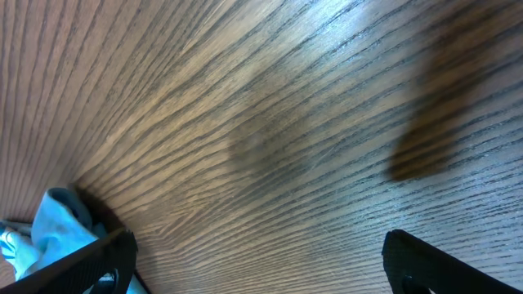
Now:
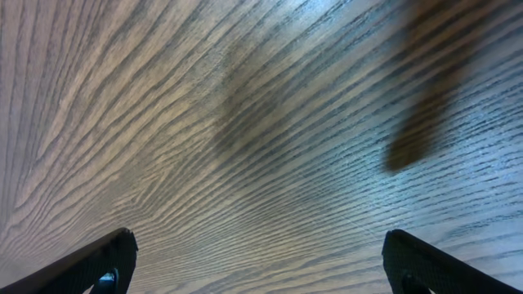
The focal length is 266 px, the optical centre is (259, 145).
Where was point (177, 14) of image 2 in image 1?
[232, 84]
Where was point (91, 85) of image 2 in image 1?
[141, 127]
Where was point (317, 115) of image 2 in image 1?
[347, 181]
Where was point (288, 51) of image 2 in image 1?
[327, 126]
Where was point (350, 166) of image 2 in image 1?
[372, 228]
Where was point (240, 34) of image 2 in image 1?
[286, 107]
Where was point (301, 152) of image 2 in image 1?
[328, 210]
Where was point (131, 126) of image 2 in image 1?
[171, 166]
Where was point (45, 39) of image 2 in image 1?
[108, 86]
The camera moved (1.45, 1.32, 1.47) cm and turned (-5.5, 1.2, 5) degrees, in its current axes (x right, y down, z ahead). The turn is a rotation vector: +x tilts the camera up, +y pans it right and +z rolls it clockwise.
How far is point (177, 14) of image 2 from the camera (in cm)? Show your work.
In image 1: (232, 84)
Lens distortion: small
With the camera's turn undone = (232, 84) rotated by (5.5, -1.2, -5) degrees = (219, 59)
Disparity in y = 59 - 14 = 45 px
Pixels from centre = 59 - 145 = -86 px
Depth = (focal length · move down - pixels from centre · move ahead) / disparity = (266 · 1.32 - (-86) · 1.47) / 45 = (351.12 - (-126.42)) / 45 = 477.54 / 45 = 10.6 cm
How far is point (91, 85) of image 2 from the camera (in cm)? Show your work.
In image 1: (141, 127)
Lens distortion: small
With the camera's turn undone = (141, 127) rotated by (5.5, -1.2, -5) degrees = (131, 112)
Disparity in x = 131 - 91 = 40 px
Pixels from centre = 131 - 259 = -128 px
Depth = (focal length · move right - pixels from centre · move ahead) / disparity = (266 · 1.45 - (-128) · 1.47) / 40 = (385.7 - (-188.16)) / 40 = 573.86 / 40 = 14.3 cm
